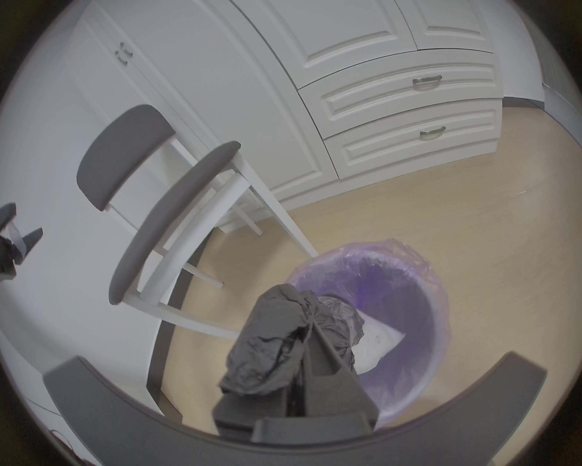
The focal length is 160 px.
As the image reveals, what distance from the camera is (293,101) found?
399mm

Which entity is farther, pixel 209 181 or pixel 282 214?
pixel 282 214

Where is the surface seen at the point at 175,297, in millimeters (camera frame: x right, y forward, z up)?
(-704, 778, -386)

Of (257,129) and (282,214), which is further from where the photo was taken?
(257,129)

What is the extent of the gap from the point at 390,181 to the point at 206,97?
761 mm

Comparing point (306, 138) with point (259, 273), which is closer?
point (306, 138)

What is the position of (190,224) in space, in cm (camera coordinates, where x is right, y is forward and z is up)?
(-17.8, 24.9, 1.7)

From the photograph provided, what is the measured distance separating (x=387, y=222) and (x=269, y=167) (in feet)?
1.598

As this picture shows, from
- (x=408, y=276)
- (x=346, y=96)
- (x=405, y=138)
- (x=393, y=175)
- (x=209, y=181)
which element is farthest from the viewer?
(x=393, y=175)

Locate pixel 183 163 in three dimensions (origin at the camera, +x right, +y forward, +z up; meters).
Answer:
(-0.487, 0.590, 0.317)

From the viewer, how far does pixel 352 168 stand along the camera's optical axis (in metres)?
0.566

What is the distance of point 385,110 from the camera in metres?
0.370

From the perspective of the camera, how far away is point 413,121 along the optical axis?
37.3 centimetres

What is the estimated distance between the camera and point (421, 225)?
1.339ft

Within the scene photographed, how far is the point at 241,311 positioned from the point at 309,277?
46.4 cm

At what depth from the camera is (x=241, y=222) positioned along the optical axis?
3.005 feet

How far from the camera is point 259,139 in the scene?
0.512 meters

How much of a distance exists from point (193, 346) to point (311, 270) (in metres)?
0.758

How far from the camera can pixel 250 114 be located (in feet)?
1.443

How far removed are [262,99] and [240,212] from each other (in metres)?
0.464

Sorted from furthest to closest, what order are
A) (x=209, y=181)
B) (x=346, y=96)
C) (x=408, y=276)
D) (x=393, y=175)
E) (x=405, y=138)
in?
(x=393, y=175)
(x=405, y=138)
(x=346, y=96)
(x=209, y=181)
(x=408, y=276)

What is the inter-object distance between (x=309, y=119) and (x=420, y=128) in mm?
394

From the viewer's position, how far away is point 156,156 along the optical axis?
1.832 feet
